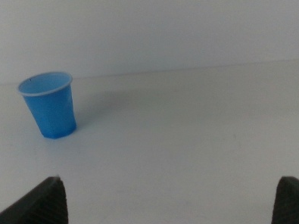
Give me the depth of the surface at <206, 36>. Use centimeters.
61.0 cm
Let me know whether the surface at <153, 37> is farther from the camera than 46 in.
no
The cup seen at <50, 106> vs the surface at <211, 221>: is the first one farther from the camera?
yes
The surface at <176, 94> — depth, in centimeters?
55.5 cm
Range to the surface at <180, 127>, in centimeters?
46.4 cm
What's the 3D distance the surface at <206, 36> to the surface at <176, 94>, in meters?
0.133 m
